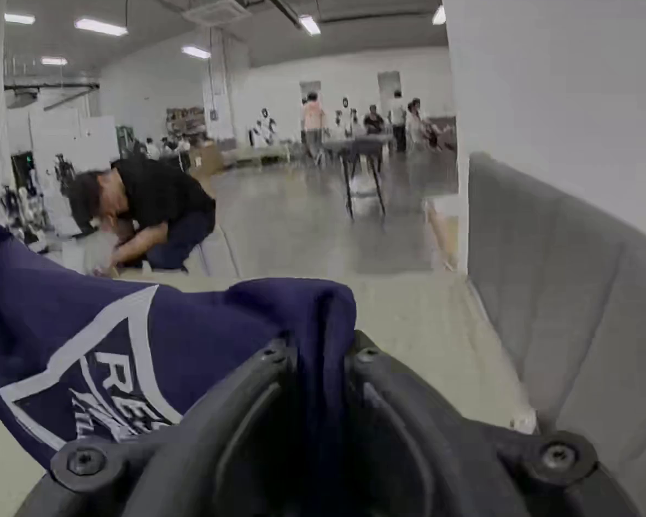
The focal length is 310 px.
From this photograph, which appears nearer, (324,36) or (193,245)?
(193,245)

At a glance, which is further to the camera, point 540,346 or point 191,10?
point 191,10

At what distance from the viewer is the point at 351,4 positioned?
673.3cm

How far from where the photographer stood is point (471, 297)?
839 millimetres

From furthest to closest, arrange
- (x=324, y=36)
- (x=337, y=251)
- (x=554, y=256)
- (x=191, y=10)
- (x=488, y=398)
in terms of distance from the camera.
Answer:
(x=324, y=36) → (x=191, y=10) → (x=337, y=251) → (x=488, y=398) → (x=554, y=256)

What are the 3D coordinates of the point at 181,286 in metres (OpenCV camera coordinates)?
(-0.522, 0.119, 1.085)

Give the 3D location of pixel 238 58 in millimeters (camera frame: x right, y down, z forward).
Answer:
(-2476, -5607, 7391)

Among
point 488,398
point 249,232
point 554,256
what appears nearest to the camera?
point 554,256

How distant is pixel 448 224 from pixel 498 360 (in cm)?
219.2

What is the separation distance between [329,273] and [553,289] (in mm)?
1827

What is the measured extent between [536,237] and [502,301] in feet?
0.758

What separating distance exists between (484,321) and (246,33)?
31.068 ft

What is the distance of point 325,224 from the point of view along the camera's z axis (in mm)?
3156

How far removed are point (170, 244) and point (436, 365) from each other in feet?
3.951

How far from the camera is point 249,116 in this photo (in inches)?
312.60

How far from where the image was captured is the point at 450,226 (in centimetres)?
255.4

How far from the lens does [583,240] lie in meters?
0.323

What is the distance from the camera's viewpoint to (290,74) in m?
7.417

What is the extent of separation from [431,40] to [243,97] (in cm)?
557.9

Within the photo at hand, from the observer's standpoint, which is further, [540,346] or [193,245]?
[193,245]

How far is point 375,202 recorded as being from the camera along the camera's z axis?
3156 millimetres

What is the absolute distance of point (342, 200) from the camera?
3896mm

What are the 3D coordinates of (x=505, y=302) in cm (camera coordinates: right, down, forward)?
(40.7, 11.5, 62.9)
